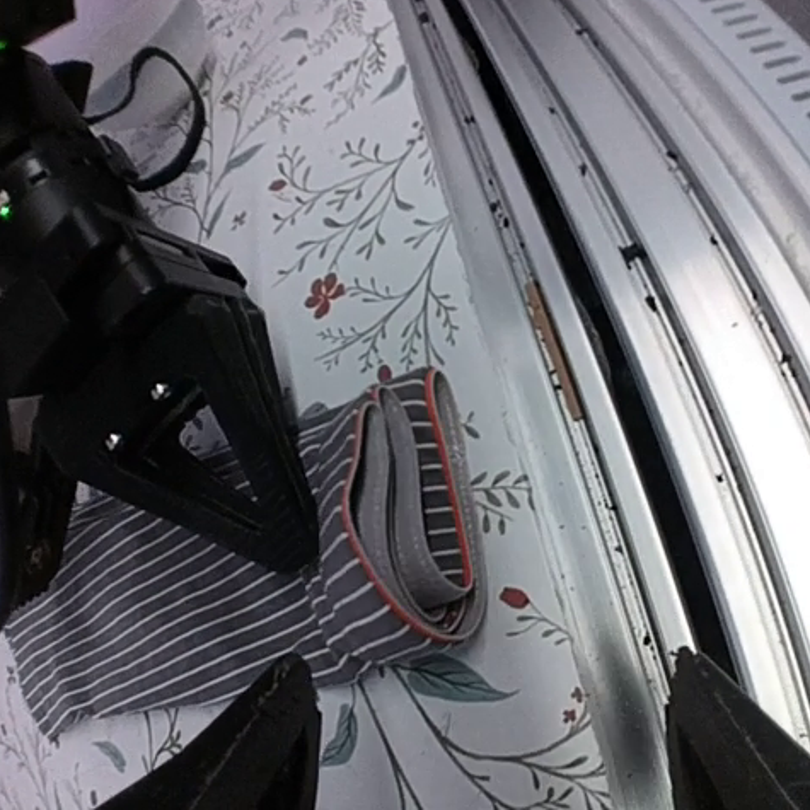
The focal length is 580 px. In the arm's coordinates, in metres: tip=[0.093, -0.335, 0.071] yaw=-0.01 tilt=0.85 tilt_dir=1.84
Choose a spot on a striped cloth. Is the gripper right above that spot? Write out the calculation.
Striped cloth: at (152, 618)
Spot straight below the gripper: (563, 653)
Gap right in the picture ≈ -0.164 m
Gap up in the picture ≈ -0.002 m
Picture right, in the arm's axes = (cos(yaw), sin(yaw)) = (cos(-0.01), sin(-0.01)) = (1.000, -0.010)
Picture up, in the arm's axes = (-sin(yaw), cos(yaw)) = (0.010, 1.000)
Move = gap right × picture right + gap up × picture up = -0.164 × (1.000, -0.010) + (-0.002) × (0.010, 1.000) = (-0.164, 0.000) m
New position = tip + move = (0.093, -0.335) + (-0.164, 0.000) = (-0.071, -0.335) m
Length of the move = √((-0.164)² + 0.000²) = 0.164 m
Lined up (within 0.02 m)? 0.164 ≥ 0.02, so no
